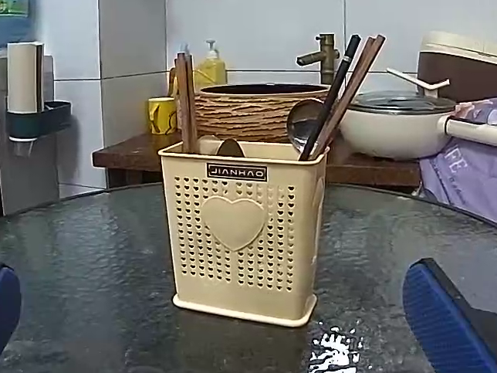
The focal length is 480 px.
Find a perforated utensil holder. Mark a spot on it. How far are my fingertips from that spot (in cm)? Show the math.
Where the fingertips would meet: at (214, 256), depth ≈ 12.9 cm
Perforated utensil holder: at (243, 217), depth ≈ 40.0 cm
Ahead = object depth − fingertip depth = 40.0 − 12.9 = 27.1 cm
Right of the fingertips ≈ 2.7 cm
Down from the fingertips ≈ 4.2 cm
Total distance = √(ahead² + right² + down²) = √(27.1² + 2.7² + 4.2²) = 27.6 cm
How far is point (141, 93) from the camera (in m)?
1.448
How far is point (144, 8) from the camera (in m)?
1.448
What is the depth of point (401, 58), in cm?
135.3
